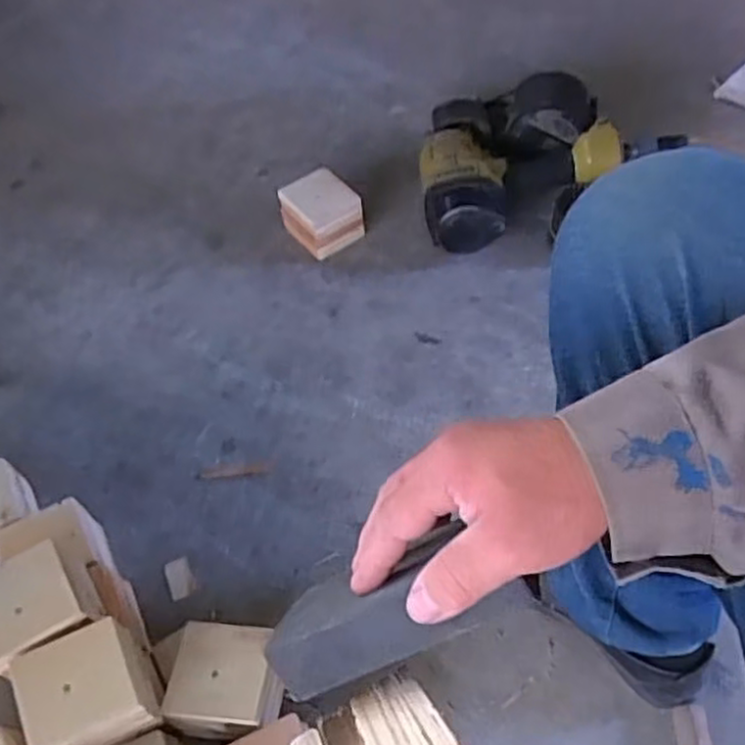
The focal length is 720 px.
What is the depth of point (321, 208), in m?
1.022
